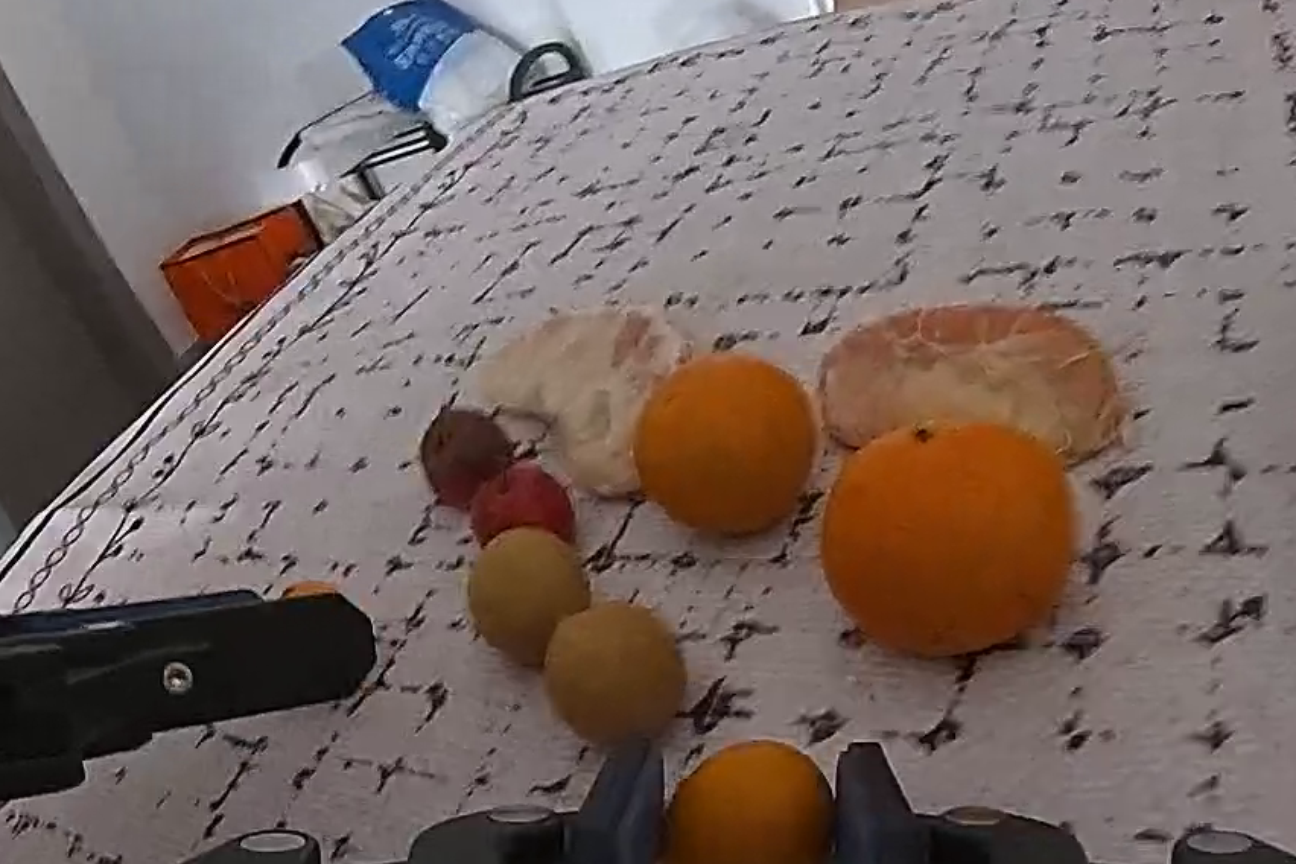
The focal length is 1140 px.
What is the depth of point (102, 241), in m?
2.386
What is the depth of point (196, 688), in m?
0.147
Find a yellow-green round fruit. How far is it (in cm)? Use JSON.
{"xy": [525, 583], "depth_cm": 22.0}
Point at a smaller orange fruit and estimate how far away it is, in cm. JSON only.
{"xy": [753, 810], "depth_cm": 12.9}
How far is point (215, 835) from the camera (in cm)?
21.8
